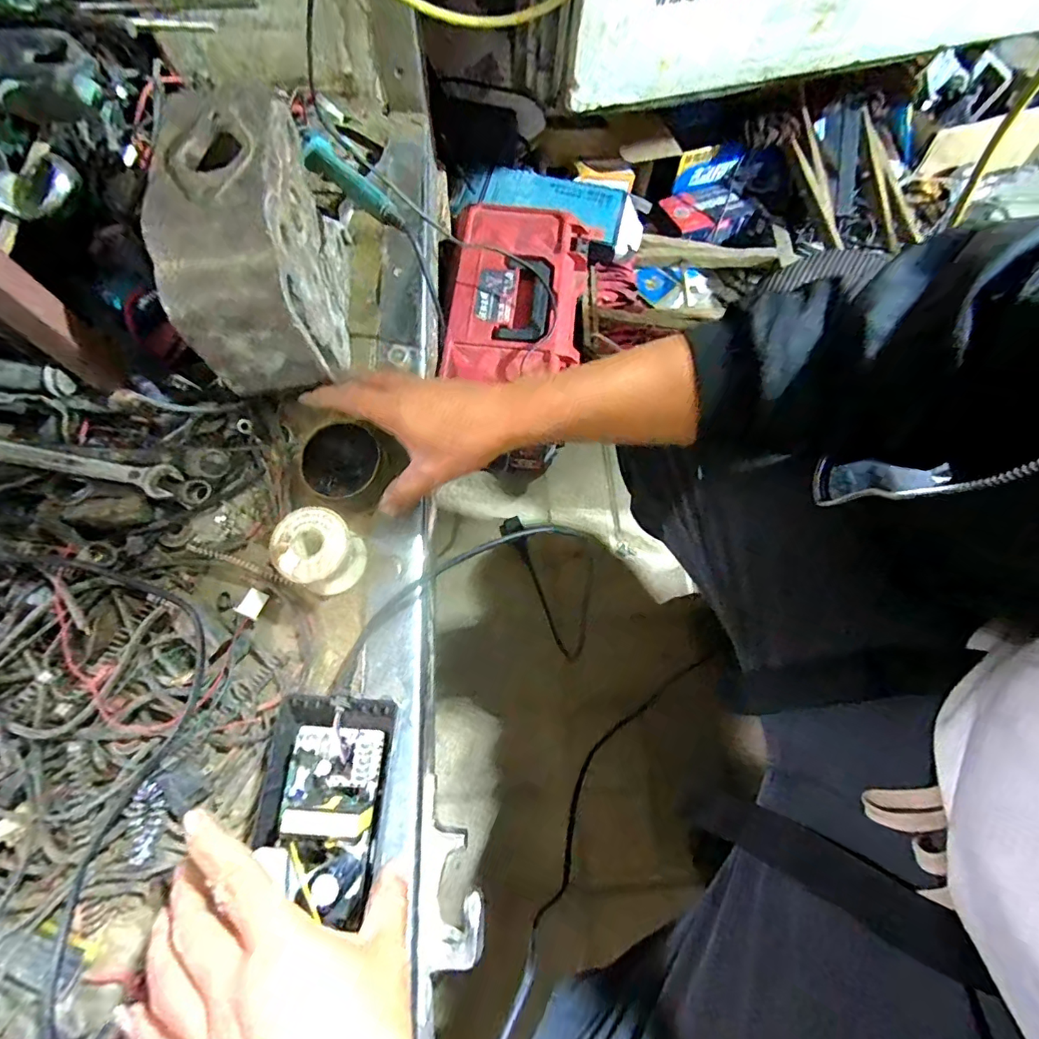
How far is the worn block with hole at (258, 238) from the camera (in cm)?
39.3
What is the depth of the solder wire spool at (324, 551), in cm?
37.8
